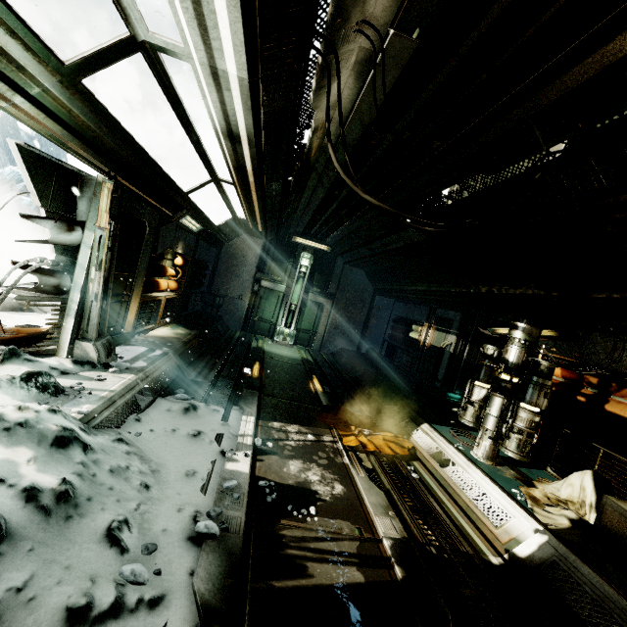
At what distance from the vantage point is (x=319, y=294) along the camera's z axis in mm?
13898

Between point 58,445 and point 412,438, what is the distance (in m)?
5.68

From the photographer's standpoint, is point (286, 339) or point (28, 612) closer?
point (28, 612)

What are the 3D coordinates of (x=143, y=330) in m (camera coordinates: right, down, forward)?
(-3.87, 0.39, 7.14)

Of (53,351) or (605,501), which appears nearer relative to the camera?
(605,501)

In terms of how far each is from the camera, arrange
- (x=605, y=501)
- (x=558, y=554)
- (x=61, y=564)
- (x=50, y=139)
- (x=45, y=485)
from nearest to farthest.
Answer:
(x=61, y=564) < (x=45, y=485) < (x=50, y=139) < (x=558, y=554) < (x=605, y=501)

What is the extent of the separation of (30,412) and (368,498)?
148 inches

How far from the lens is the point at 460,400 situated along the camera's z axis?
9.38 metres

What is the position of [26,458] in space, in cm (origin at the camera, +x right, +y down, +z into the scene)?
(-224, 114, 245)

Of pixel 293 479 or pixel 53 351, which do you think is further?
pixel 53 351

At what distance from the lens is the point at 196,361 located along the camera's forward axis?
24.7 feet

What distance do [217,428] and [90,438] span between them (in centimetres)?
189

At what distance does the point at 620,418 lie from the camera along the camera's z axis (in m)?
4.89

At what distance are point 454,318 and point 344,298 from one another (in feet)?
17.7

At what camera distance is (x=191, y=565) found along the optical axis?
250cm

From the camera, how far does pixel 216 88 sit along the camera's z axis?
122 inches

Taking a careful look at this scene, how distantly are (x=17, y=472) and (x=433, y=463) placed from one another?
5.48 meters

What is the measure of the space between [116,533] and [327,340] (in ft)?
39.4

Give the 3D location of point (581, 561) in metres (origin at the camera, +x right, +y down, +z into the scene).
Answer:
(2.79, 2.59, 3.27)

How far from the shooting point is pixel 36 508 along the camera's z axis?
2197mm

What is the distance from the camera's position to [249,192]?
6531mm

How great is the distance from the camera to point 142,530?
2562 mm

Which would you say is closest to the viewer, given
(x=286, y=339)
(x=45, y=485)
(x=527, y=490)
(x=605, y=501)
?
(x=45, y=485)
